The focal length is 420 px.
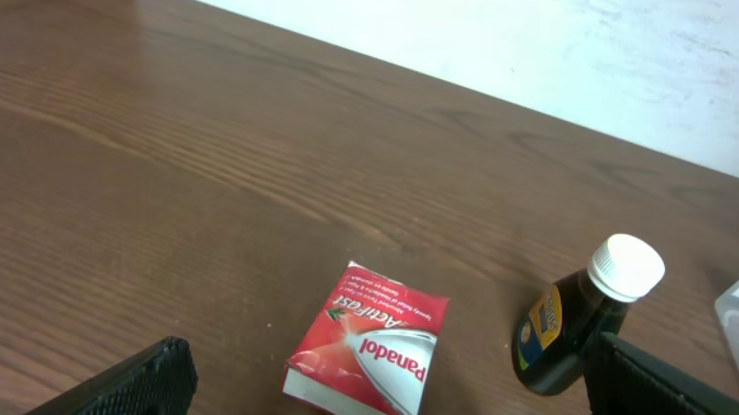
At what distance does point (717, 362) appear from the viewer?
1.006ft

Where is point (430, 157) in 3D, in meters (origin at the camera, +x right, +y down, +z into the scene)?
(0.065, -0.053, 0.440)

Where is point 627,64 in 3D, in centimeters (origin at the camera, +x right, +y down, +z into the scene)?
(32.8, -18.2, 51.4)

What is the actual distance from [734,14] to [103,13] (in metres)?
0.761

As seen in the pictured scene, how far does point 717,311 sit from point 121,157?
528 millimetres

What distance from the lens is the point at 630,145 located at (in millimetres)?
562

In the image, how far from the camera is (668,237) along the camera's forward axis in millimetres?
417

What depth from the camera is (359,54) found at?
0.607 m

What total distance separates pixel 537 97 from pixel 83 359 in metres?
0.573

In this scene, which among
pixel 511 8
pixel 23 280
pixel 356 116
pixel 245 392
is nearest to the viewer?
pixel 245 392

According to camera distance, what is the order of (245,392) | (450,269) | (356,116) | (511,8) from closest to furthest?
(245,392) → (450,269) → (356,116) → (511,8)

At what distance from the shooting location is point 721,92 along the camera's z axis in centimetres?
50.0

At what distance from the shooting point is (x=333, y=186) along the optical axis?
37.2 centimetres

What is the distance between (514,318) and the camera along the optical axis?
0.986ft

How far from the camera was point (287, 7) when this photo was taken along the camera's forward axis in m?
0.602

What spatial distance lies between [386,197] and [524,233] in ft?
0.429

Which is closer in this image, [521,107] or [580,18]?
[580,18]

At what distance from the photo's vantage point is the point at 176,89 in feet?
1.443

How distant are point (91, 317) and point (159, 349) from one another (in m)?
0.199

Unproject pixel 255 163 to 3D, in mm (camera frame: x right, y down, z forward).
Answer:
(-102, -40, 376)

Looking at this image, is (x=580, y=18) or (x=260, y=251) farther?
(x=580, y=18)

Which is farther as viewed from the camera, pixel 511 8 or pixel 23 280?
pixel 511 8
